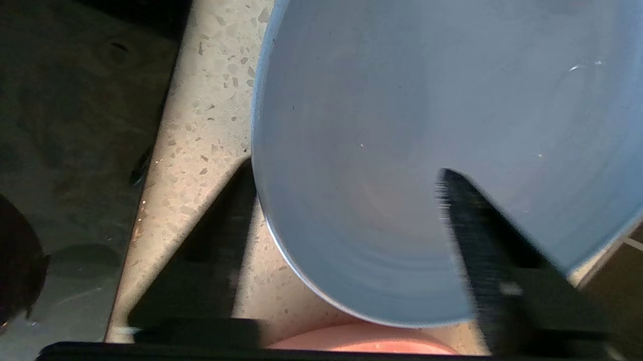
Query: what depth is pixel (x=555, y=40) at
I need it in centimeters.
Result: I'd estimate 15.2 centimeters.
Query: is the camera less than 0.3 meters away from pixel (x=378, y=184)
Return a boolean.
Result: true
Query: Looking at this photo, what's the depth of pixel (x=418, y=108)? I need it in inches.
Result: Looks like 5.6 inches.
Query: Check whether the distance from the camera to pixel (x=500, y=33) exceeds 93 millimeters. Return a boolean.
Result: true
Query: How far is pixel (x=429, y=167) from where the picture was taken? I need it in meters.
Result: Depth: 0.156 meters.
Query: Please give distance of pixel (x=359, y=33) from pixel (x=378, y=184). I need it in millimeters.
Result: 64 millimeters
